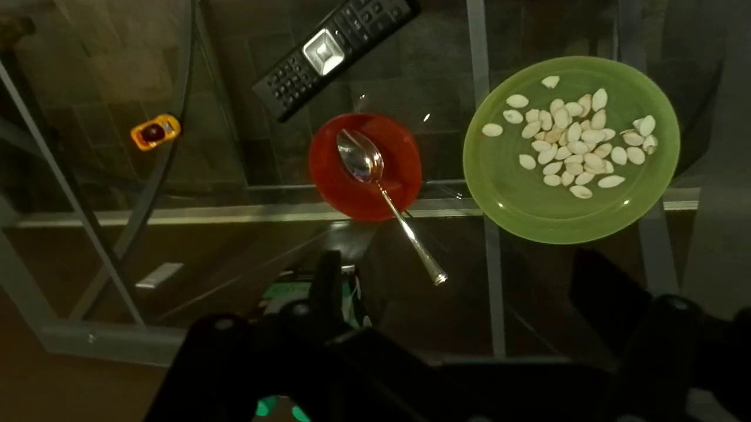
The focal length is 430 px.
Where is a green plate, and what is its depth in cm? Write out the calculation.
Pixel: (504, 202)
Edge pixels: (571, 56), (571, 244)
Size in pixels = 244 - 56 = 188 px
Real size ≈ 18.2 cm
Distance = focal length * real size / size in pixels = 430 * 18.2 / 188 = 41.6 cm
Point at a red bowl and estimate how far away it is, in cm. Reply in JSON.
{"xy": [325, 181], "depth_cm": 49.0}
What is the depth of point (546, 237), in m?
0.446
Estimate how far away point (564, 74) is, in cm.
38.8
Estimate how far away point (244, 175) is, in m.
1.474
